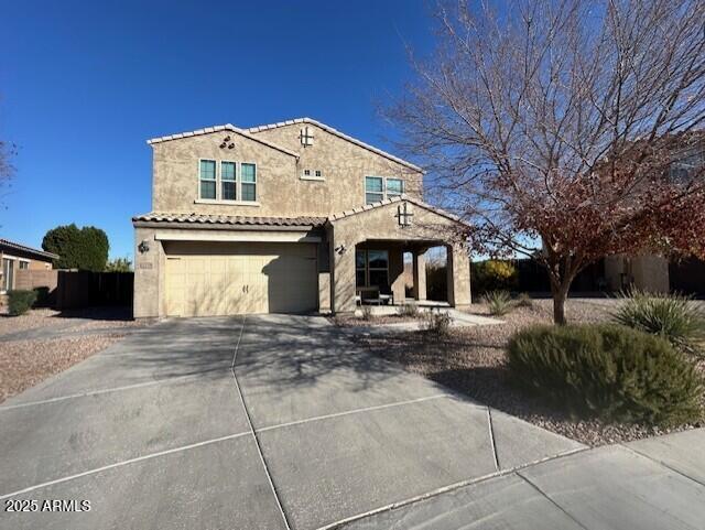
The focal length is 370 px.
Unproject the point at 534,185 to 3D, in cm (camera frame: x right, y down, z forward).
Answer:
(296, -129, 594)

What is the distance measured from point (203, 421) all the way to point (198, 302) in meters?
10.1

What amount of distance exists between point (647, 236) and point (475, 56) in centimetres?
401

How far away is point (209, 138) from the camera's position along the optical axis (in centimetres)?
1516

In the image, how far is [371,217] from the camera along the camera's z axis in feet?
43.7

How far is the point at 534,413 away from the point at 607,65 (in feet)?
17.4

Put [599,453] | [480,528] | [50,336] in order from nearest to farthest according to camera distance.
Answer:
[480,528], [599,453], [50,336]

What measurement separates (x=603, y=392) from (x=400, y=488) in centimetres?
277

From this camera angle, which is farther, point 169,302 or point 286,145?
point 286,145

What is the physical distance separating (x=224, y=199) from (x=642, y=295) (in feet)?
46.5

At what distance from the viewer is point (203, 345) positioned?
8.41m

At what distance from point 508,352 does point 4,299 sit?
2169cm

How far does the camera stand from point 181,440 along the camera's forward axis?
3824 mm

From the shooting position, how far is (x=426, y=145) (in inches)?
285

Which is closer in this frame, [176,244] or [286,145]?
[176,244]

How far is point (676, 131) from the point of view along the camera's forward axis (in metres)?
5.27

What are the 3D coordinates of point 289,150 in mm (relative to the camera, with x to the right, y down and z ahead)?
(-2835, -5128, 16375)

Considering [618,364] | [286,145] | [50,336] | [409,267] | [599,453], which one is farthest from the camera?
[409,267]

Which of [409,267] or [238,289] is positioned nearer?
[238,289]

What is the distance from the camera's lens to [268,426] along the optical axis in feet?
13.4

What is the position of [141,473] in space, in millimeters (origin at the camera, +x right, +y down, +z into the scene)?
(-1855, 1831, 3217)

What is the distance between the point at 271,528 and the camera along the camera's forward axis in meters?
2.53

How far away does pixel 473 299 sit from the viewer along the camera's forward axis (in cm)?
1738
